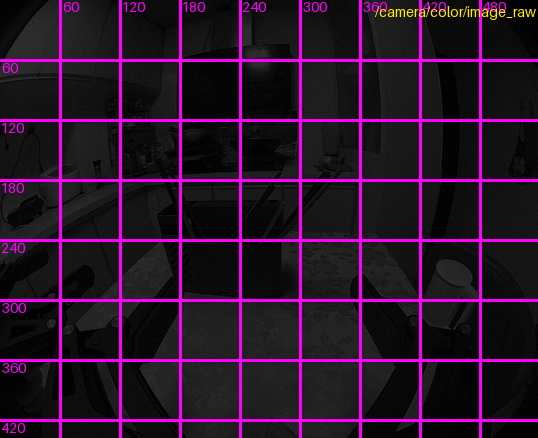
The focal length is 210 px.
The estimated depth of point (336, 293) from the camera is 36.0 cm.
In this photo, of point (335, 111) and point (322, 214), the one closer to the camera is point (322, 214).
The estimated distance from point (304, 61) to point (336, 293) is 158.0 cm.
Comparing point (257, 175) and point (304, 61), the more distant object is point (304, 61).
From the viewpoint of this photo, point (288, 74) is 114.6 cm away.
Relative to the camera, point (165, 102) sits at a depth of 137.0 cm.
